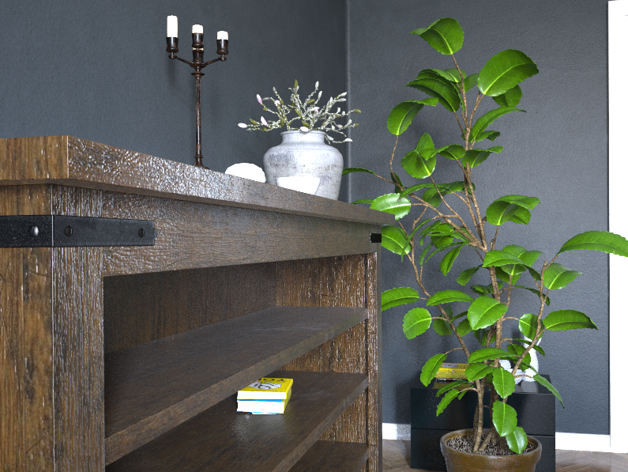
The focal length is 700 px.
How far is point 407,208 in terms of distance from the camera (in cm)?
274

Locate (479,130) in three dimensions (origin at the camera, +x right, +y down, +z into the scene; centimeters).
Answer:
(62, -40, 261)

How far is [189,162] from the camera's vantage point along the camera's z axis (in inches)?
77.1

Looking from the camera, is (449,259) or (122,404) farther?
(449,259)

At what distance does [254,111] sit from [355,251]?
2.36 ft

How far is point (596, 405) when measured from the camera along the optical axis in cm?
354

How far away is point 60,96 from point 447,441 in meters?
2.04

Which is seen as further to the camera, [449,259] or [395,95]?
[395,95]

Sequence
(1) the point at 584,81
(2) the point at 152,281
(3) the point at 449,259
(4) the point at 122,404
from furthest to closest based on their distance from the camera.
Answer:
(1) the point at 584,81, (3) the point at 449,259, (2) the point at 152,281, (4) the point at 122,404

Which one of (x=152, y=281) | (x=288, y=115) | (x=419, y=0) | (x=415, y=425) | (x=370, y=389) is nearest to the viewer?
(x=152, y=281)

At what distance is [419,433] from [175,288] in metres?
1.88

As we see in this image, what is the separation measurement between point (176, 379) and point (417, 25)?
306cm

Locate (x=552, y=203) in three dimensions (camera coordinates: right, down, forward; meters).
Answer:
(1.24, -0.17, 3.60)

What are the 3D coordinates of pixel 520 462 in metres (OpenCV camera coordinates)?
(0.74, 0.81, 2.47)

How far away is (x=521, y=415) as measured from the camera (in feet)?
10.3

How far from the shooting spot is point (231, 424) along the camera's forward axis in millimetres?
1768

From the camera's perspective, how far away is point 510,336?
144 inches

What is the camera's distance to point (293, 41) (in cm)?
292

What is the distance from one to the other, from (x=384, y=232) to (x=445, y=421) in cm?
94

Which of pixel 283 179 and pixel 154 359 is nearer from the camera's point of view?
pixel 154 359

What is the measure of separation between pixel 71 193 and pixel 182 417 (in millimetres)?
436

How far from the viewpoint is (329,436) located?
2.47m

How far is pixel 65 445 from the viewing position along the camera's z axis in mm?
697
